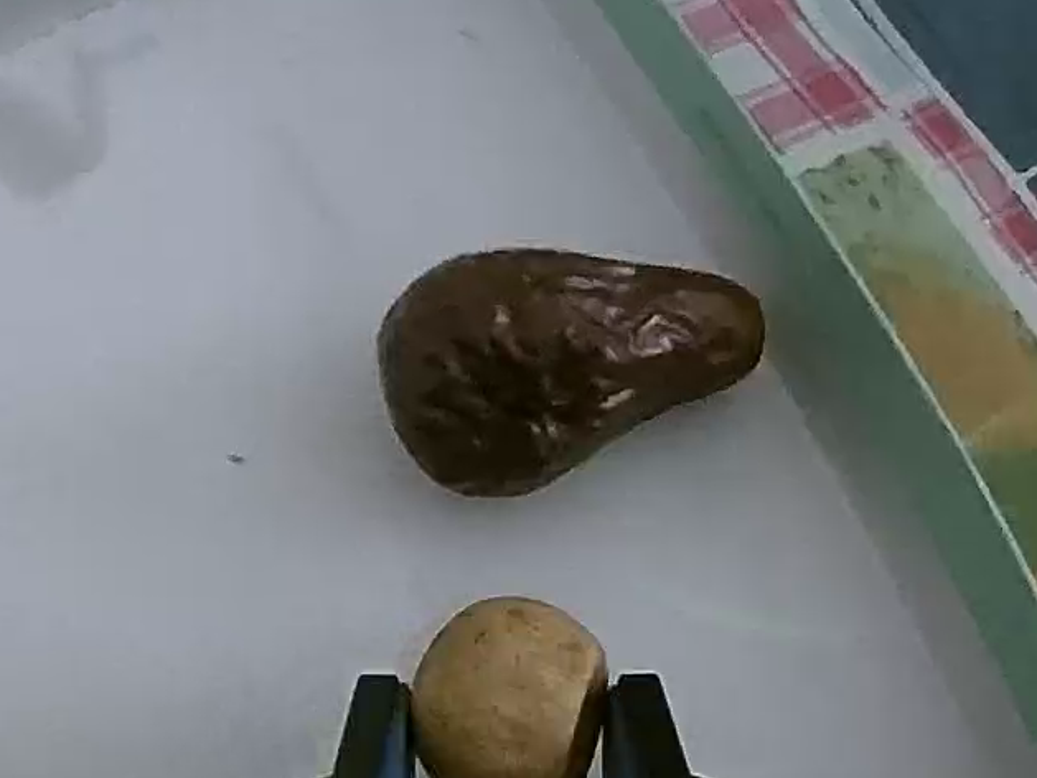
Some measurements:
Q1. What's the grasp width for the dark fruit at 515,360, in cm? Round it.
A1. Close to 3 cm.

Q2. The dark fruit at 515,360 — real length, in cm? Round it.
A2. Around 5 cm long.

Q3. So how far away from us is the dark fruit at 515,360 in this picture, in cm? Round it.
A3. Roughly 13 cm from the viewpoint.

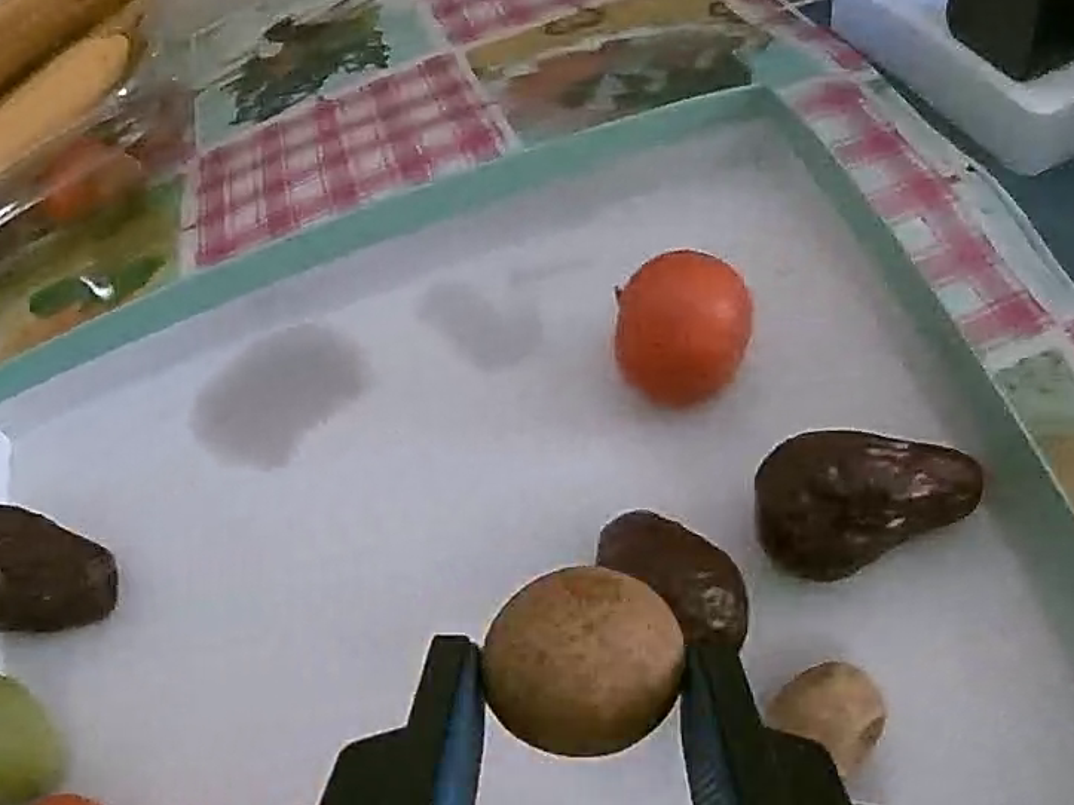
Q4. What's the grasp width for the orange fruit at 688,303, in cm? Round it.
A4. Close to 3 cm.

Q5. So how far away from us is the white tray at 324,464 in this picture, in cm? Round it.
A5. Roughly 25 cm from the viewpoint.

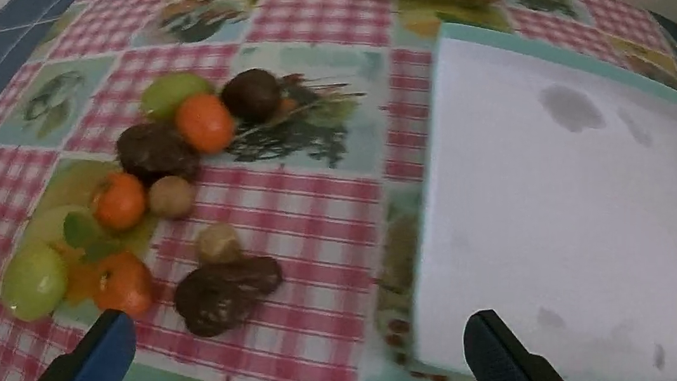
Q6. So how far away from us is the white tray at 585,210 in this picture, in cm? Round it.
A6. Roughly 19 cm from the viewpoint.

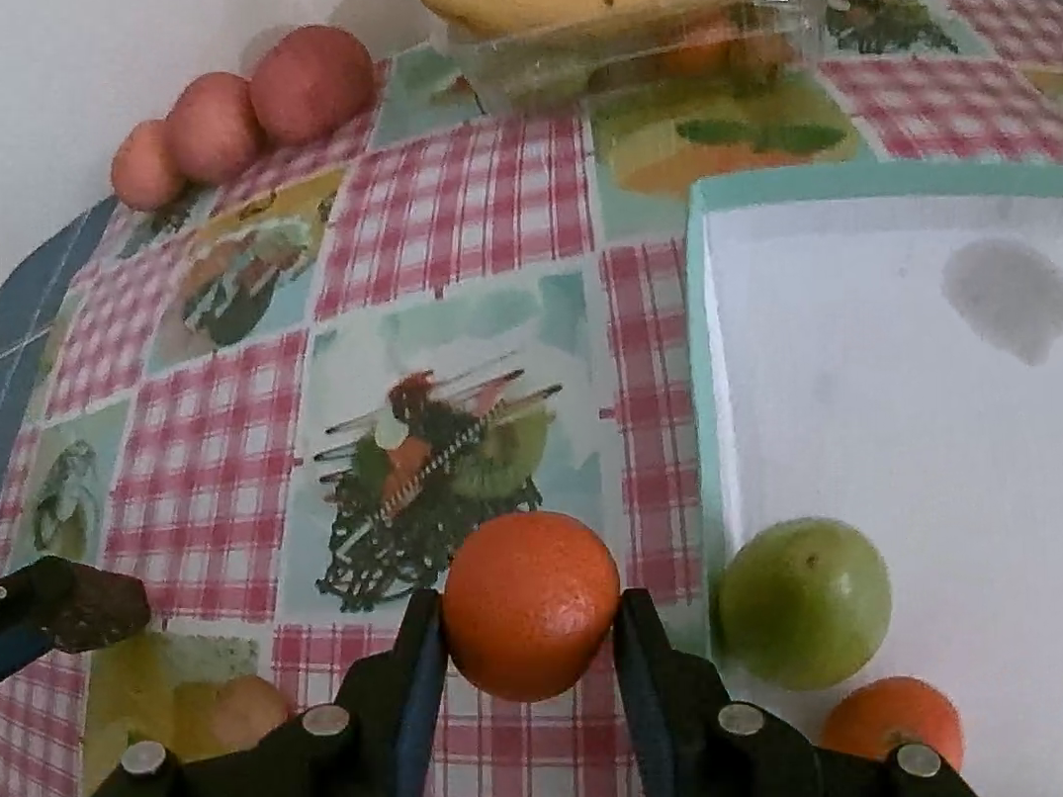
Q7. So how far away from us is the orange fruit at 529,599 in this picture, in cm? Round it.
A7. Roughly 10 cm from the viewpoint.

